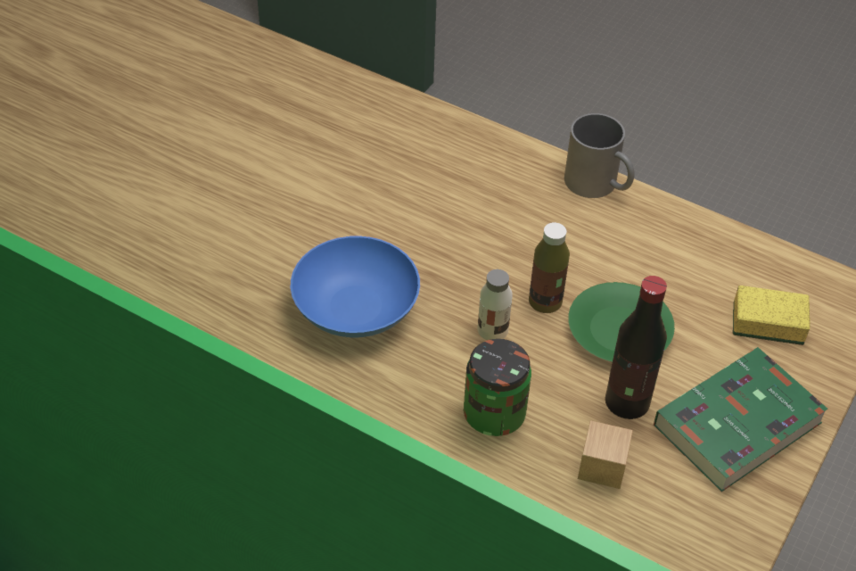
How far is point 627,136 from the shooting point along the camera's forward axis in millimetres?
3473

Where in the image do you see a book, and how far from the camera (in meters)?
(739, 417), 1.685 meters

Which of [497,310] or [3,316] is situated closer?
[3,316]

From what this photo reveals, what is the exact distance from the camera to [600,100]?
3.568m

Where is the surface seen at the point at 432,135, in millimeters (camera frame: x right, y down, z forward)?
(8, -238, 2080)

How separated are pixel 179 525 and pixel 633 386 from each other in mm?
628

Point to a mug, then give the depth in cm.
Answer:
[594, 163], 194.0 cm

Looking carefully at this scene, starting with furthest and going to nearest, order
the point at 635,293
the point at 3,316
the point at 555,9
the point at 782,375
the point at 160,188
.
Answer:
the point at 555,9
the point at 160,188
the point at 635,293
the point at 782,375
the point at 3,316

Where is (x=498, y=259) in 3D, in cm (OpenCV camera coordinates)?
(10.3, -3.8, 190.4)

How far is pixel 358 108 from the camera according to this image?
211.8cm

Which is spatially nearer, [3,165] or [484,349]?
[484,349]

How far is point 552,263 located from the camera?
1762 millimetres

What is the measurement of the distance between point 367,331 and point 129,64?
29.10 inches

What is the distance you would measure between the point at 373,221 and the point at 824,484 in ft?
4.345

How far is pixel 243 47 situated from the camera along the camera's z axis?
87.20 inches

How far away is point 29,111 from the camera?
2093mm

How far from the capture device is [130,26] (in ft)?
7.370

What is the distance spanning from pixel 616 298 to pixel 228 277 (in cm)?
55.1

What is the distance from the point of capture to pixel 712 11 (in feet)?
12.626
